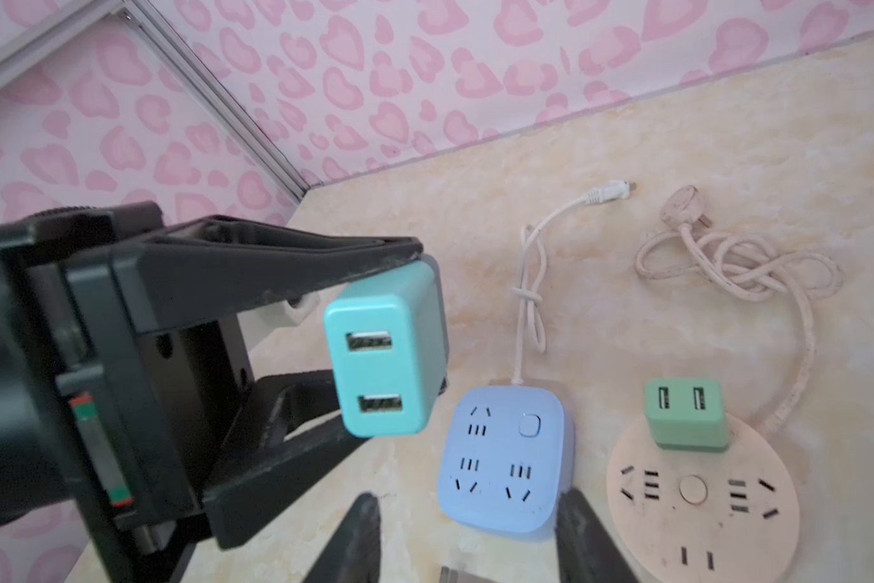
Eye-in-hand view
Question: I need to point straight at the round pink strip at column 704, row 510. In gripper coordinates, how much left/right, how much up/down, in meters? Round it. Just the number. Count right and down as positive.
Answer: (0.14, 0.14)

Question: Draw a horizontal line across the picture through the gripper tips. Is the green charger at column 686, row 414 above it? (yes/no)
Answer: yes

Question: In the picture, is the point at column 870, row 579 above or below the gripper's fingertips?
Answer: below

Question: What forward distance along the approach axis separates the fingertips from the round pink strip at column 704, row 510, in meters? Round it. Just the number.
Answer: 0.10

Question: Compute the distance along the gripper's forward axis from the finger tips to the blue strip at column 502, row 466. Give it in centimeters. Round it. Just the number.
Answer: 16

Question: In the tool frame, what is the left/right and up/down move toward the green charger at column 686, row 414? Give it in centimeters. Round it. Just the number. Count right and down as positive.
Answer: (12, 8)

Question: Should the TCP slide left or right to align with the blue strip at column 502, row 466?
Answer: right

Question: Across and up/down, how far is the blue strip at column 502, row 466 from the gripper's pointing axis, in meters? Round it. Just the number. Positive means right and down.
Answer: (0.03, 0.17)

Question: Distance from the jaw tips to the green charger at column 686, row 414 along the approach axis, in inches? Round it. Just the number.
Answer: 5

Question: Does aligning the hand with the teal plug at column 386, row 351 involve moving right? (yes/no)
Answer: no

